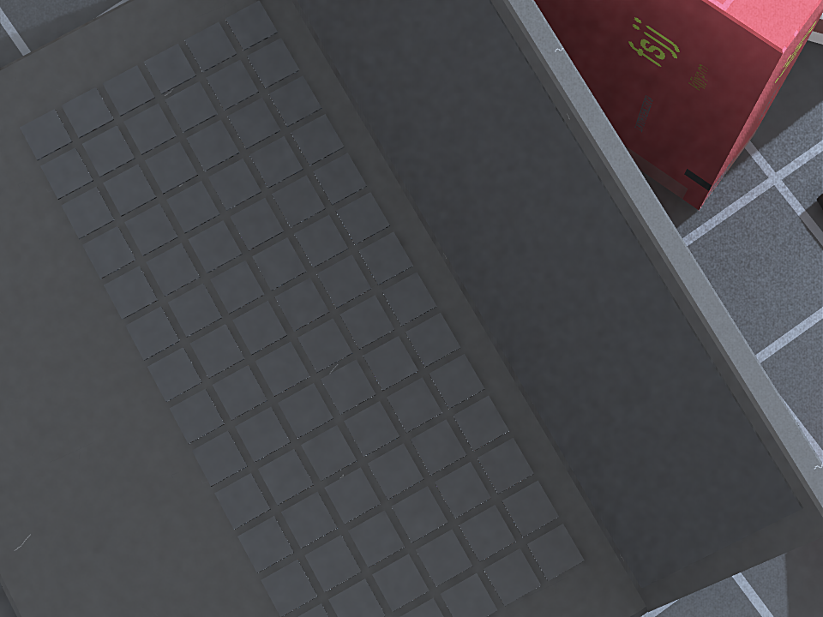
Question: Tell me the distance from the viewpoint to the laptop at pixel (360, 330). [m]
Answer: 0.630 meters

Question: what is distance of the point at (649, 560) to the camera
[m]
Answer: 0.573 meters

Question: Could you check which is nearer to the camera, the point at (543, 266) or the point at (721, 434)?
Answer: The point at (721, 434)

